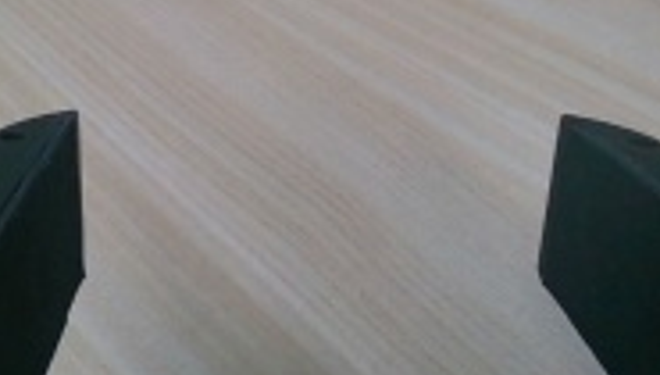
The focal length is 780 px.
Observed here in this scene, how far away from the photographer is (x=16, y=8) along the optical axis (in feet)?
0.614

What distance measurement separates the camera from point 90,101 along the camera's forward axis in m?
0.172

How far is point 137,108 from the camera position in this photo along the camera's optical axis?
0.563ft

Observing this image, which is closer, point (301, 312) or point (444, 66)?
point (301, 312)

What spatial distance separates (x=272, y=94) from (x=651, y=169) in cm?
10.1

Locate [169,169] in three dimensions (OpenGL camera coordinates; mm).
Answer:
(-34, 4, -163)

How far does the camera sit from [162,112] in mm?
171

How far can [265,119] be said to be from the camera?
0.558ft

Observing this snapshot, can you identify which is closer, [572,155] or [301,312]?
[572,155]

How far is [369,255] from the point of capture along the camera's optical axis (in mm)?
154

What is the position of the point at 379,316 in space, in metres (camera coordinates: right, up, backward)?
(0.009, -0.023, -0.148)

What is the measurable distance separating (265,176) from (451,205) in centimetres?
3.8

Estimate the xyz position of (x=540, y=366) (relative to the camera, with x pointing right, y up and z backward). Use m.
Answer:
(0.036, -0.031, -0.144)

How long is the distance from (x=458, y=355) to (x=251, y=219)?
1.83 inches

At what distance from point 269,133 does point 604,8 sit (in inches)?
3.32

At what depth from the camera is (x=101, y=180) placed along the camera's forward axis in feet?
0.532

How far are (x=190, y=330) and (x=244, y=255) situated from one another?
0.018m

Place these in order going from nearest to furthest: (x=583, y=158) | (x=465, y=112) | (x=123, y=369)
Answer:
(x=583, y=158), (x=123, y=369), (x=465, y=112)

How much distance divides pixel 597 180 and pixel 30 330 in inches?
2.52

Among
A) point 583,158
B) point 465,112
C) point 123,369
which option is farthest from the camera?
point 465,112

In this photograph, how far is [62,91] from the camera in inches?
6.86

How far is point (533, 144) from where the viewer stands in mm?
167

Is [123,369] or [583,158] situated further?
[123,369]
